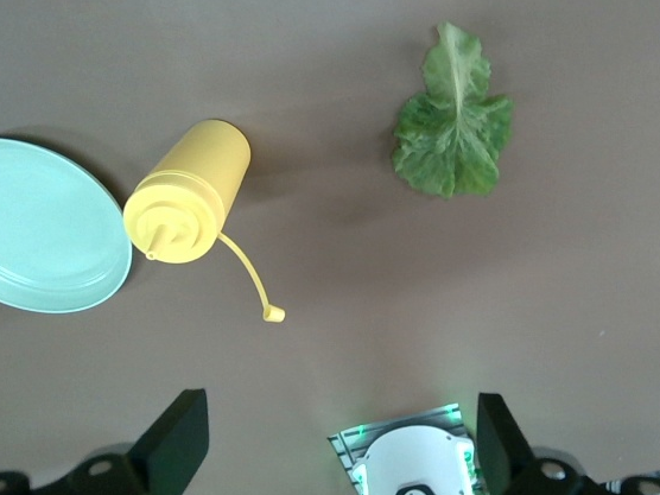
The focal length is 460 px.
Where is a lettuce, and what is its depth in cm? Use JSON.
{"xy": [451, 131], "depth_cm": 44.5}
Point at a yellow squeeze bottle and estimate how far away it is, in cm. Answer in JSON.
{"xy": [177, 210], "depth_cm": 30.1}
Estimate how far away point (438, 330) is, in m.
0.594
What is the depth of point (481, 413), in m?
0.140
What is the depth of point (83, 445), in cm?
65.4
